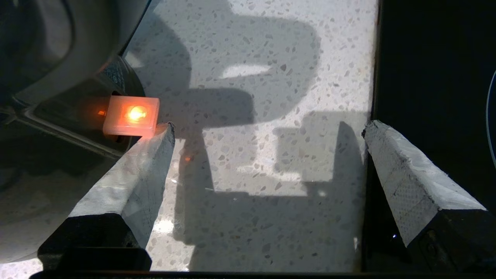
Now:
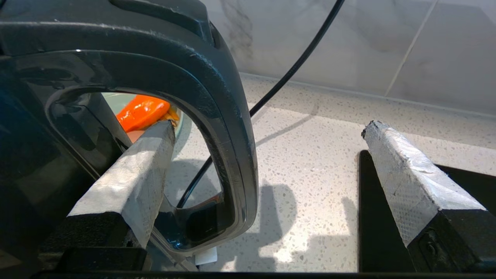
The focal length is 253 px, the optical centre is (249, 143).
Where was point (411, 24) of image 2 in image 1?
out of view
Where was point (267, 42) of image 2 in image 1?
out of view
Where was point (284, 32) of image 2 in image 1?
out of view
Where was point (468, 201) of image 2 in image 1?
on the gripper
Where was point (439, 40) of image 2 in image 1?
out of view
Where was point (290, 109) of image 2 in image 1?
out of view
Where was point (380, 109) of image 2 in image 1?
out of view
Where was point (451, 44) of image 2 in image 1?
out of view
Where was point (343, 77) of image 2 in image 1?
out of view
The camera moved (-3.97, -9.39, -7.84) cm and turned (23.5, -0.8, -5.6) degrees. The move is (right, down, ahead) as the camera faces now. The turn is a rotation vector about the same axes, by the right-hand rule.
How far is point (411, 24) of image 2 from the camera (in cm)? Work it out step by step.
Match in image 1: out of view, so can't triangulate
Depth: about 26.3 cm
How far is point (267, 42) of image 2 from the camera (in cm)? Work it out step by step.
Match in image 1: out of view, so can't triangulate
Depth: about 30.6 cm
